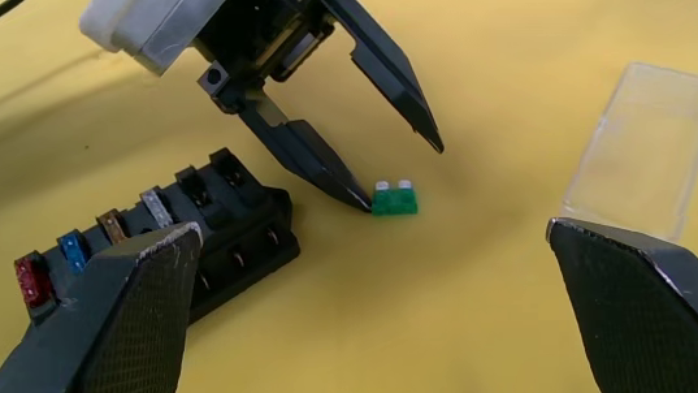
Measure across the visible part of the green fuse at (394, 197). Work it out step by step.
Physical size ≈ 1.7 cm
Edge pixels: (374, 199), (415, 196)
Size in the image = √((415 − 374)² + (199 − 196)²) = 41 px
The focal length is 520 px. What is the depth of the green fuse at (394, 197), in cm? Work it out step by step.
Distance = focal length × physical size / size in the image = 520 × 1.7 / 41 = 21.6 cm
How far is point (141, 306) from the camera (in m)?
0.072
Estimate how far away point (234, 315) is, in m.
0.190
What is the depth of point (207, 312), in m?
0.188
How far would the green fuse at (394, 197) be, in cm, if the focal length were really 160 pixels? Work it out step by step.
Distance = focal length × physical size / size in the image = 160 × 1.7 / 41 = 6.6 cm
